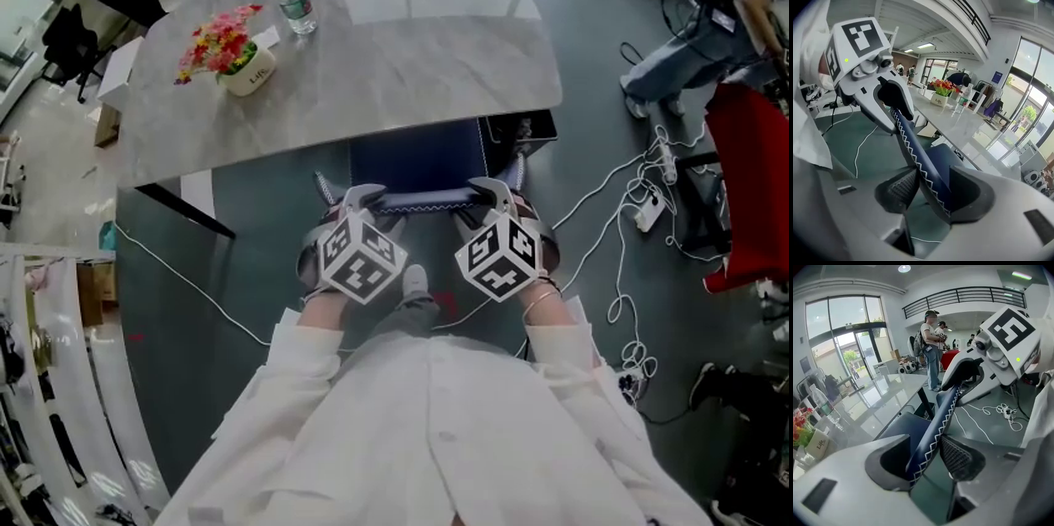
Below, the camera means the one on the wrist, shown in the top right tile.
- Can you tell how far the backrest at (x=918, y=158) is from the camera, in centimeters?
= 10.6
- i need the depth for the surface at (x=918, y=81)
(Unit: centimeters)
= 603.3
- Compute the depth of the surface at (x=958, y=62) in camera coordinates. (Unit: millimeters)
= 2922
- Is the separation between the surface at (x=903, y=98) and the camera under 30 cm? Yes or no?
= yes
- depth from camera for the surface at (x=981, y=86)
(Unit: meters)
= 2.257
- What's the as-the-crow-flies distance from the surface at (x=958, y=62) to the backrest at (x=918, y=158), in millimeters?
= 4865
